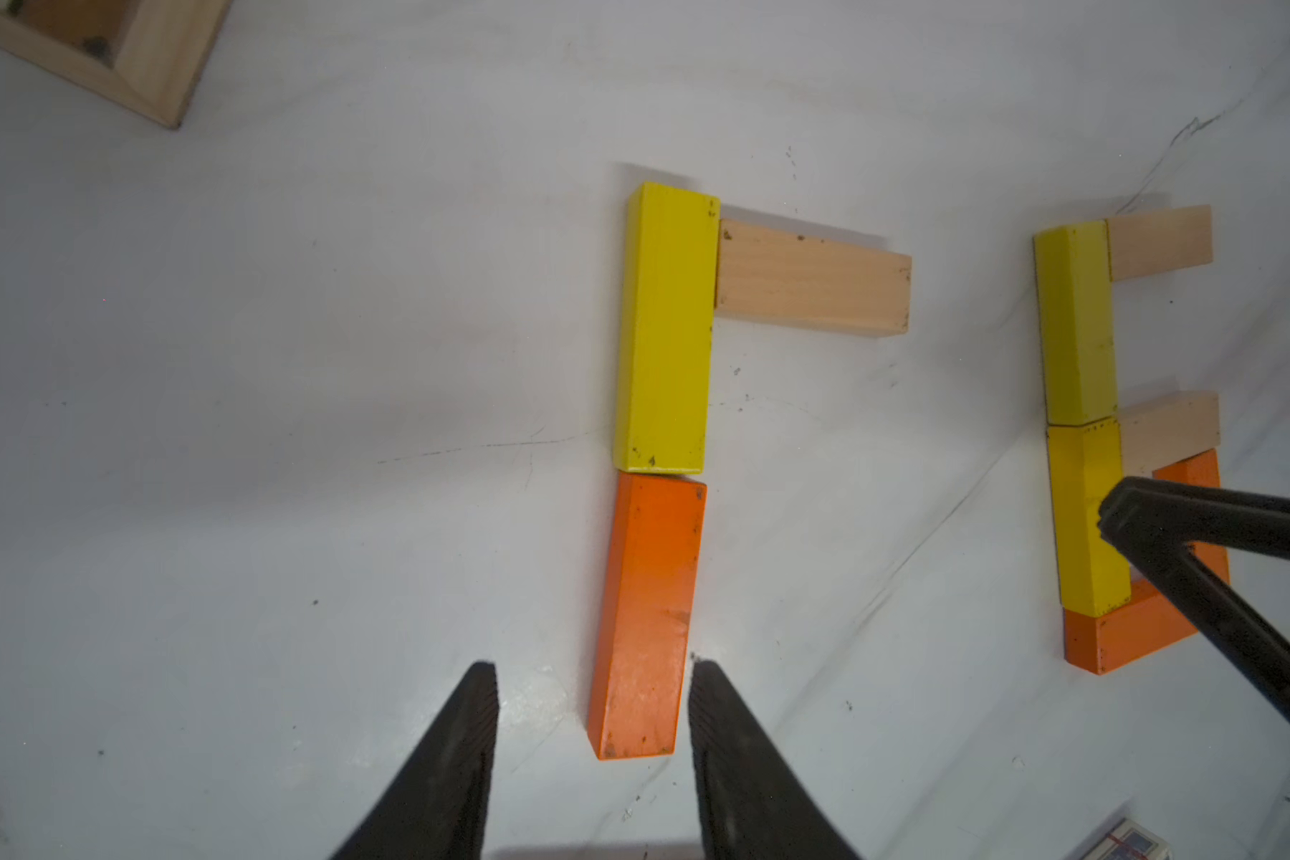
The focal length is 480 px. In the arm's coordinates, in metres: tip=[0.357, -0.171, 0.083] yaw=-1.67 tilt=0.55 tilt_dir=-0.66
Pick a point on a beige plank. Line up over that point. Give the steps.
Beige plank: pixel (810, 280)
Going straight down, the gripper lands at: (529, 577)
Offset right in the image ≈ 0.101 m
Offset up in the image ≈ 0.097 m
Image right, in the arm's axes = (cos(yaw), sin(yaw)) = (cos(-1.67), sin(-1.67)) = (-0.099, -0.995)
Image up, in the arm's axes = (-sin(yaw), cos(yaw)) = (0.995, -0.099)
Move = offset right · image right + offset up · image up = 0.101 · (-0.099, -0.995) + 0.097 · (0.995, -0.099) = (0.087, -0.110) m
New position = tip + move = (0.357, -0.171) + (0.087, -0.110) = (0.444, -0.281) m
Length of the move = √(0.087² + (-0.110)²) = 0.140 m
Already lined up (within 0.02 m)? 0.140 ≥ 0.02, so no
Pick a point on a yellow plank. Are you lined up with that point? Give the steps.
Yellow plank: pixel (665, 329)
Going straight down, the gripper lands at: (529, 577)
Offset right in the image ≈ 0.042 m
Offset up in the image ≈ 0.077 m
Image right, in the arm's axes = (cos(yaw), sin(yaw)) = (cos(-1.67), sin(-1.67)) = (-0.099, -0.995)
Image up, in the arm's axes = (-sin(yaw), cos(yaw)) = (0.995, -0.099)
Move = offset right · image right + offset up · image up = 0.042 · (-0.099, -0.995) + 0.077 · (0.995, -0.099) = (0.072, -0.049) m
New position = tip + move = (0.357, -0.171) + (0.072, -0.049) = (0.429, -0.220) m
Length of the move = √(0.072² + (-0.049)²) = 0.087 m
Lined up (within 0.02 m)? 0.087 ≥ 0.02, so no
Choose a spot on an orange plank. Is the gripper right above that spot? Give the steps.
Orange plank: pixel (648, 619)
Going straight down, the gripper lands at: (529, 577)
Offset right in the image ≈ 0.037 m
Offset up in the image ≈ -0.012 m
Image right, in the arm's axes = (cos(yaw), sin(yaw)) = (cos(-1.67), sin(-1.67)) = (-0.099, -0.995)
Image up, in the arm's axes = (-sin(yaw), cos(yaw)) = (0.995, -0.099)
Move = offset right · image right + offset up · image up = 0.037 · (-0.099, -0.995) + (-0.012) · (0.995, -0.099) = (-0.016, -0.036) m
New position = tip + move = (0.357, -0.171) + (-0.016, -0.036) = (0.341, -0.207) m
Length of the move = √((-0.016)² + (-0.036)²) = 0.039 m
Lined up (within 0.02 m)? 0.039 ≥ 0.02, so no
